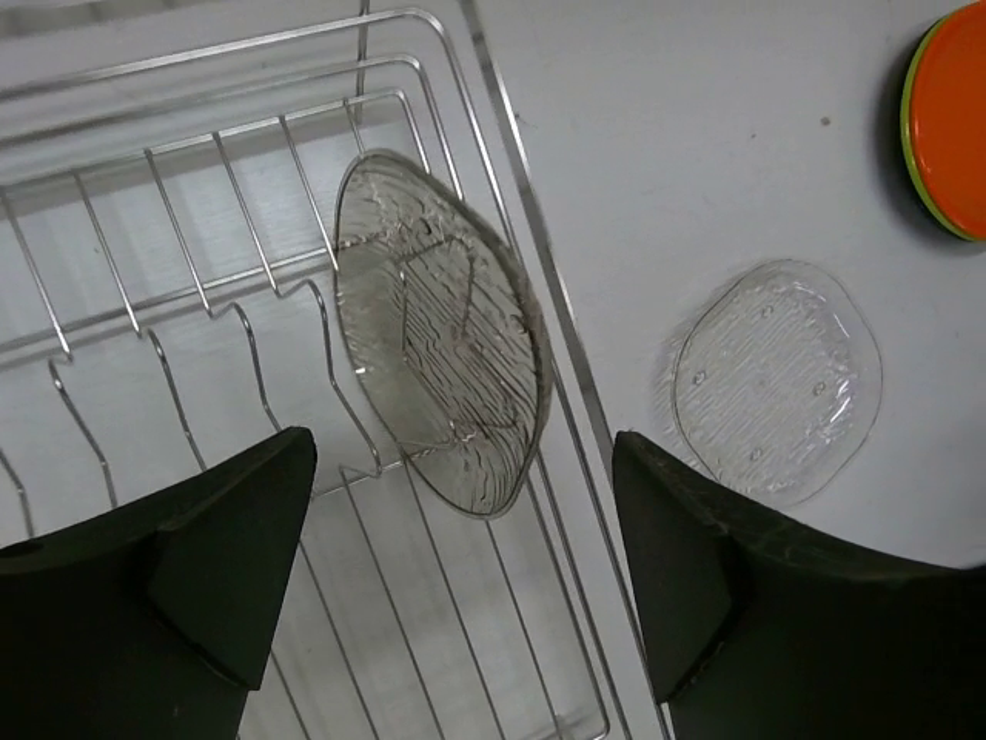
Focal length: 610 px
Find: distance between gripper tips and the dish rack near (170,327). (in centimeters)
20.4 centimeters
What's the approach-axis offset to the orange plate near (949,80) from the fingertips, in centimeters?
31.4 centimeters
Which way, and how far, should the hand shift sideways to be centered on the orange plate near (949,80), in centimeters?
30.6 centimeters to the right
